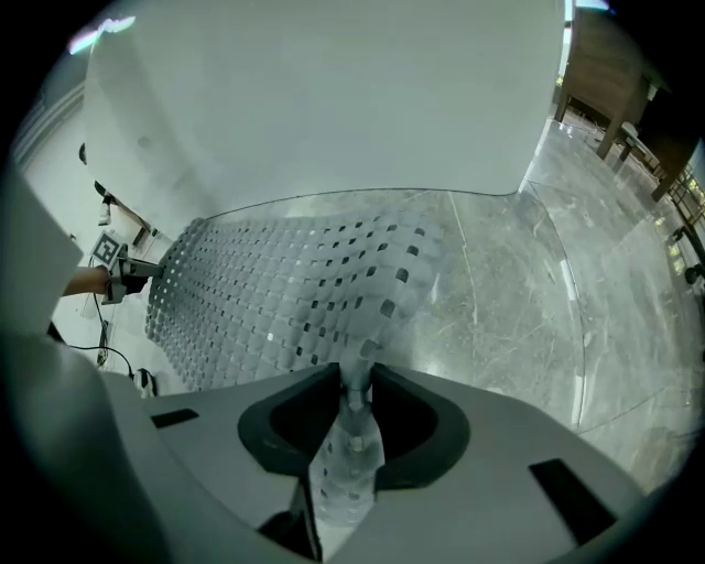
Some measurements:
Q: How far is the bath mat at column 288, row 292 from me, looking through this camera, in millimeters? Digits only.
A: 213
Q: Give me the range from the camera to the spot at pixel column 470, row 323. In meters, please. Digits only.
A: 0.149
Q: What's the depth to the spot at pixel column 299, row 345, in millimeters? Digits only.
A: 173
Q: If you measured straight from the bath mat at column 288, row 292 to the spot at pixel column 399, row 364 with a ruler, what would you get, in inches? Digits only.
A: 6.3
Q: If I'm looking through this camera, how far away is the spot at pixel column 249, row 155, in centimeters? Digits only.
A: 21.8
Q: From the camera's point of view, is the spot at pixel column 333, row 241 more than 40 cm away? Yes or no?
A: no
